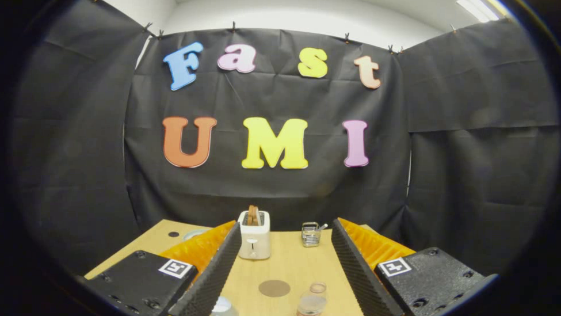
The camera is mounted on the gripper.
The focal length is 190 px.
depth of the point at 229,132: 37.5 inches
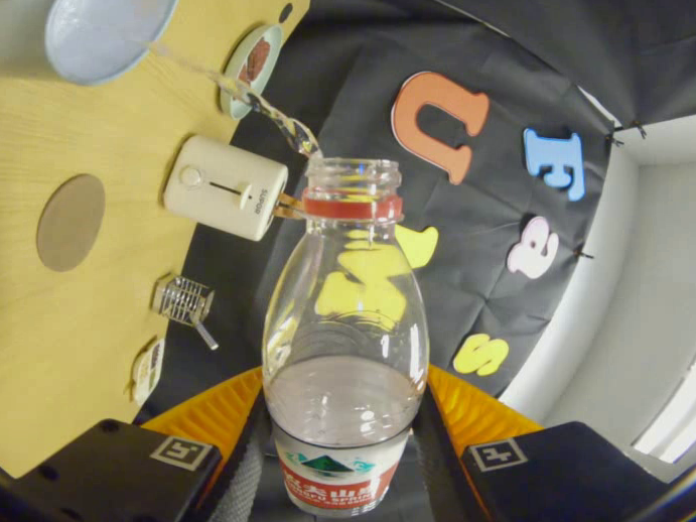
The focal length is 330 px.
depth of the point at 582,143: 40.2 inches
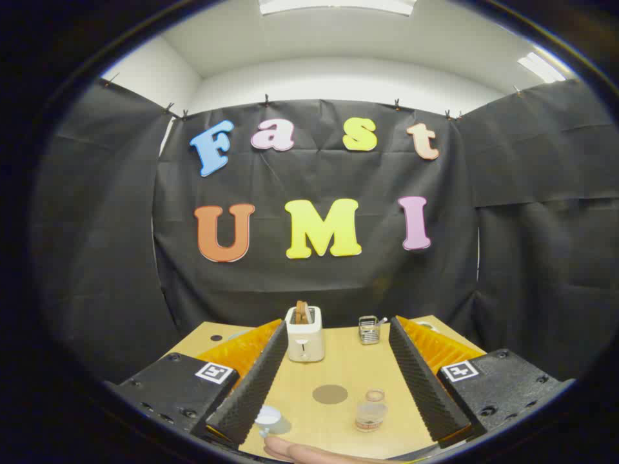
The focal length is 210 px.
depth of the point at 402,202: 38.0 inches
